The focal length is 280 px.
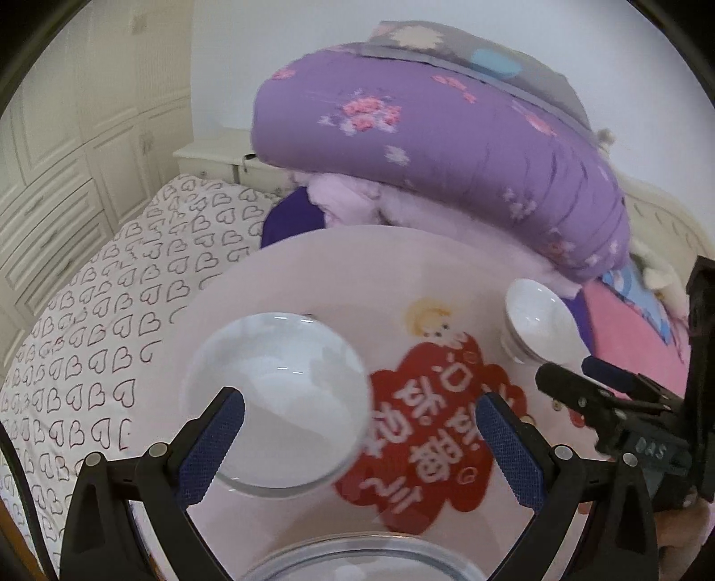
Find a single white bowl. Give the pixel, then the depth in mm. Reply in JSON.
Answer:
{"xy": [536, 322], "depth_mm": 299}

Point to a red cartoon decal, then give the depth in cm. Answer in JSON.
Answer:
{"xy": [429, 438], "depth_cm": 22.9}

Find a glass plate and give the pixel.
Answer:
[358, 554]

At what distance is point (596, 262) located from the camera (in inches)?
17.94

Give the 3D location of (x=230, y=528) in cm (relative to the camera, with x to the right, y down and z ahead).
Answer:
(-10.2, 16.9, 15.4)

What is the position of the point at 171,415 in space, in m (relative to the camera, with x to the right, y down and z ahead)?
(-0.170, 0.091, 0.199)

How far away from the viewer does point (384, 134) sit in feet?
1.487

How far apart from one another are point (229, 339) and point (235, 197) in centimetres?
105.6

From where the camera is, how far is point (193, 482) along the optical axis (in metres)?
0.061

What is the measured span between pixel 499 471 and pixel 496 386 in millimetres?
94

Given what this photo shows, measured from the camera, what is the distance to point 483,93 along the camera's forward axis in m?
0.432

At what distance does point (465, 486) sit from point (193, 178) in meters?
1.467

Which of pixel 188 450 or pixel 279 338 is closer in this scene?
pixel 188 450

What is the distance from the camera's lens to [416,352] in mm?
282

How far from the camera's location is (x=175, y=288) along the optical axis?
74.5cm

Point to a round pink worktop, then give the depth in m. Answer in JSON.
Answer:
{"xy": [402, 268], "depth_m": 0.354}

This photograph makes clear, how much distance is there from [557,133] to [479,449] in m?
0.668

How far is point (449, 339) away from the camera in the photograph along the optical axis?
299mm

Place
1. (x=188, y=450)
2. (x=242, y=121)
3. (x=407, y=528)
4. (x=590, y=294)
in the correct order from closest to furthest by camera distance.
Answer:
1. (x=188, y=450)
2. (x=407, y=528)
3. (x=590, y=294)
4. (x=242, y=121)

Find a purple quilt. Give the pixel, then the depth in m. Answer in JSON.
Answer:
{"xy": [447, 134], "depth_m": 0.427}

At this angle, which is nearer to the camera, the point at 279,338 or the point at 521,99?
the point at 279,338

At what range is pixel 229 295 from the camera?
0.935 feet

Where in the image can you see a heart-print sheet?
[112, 322]
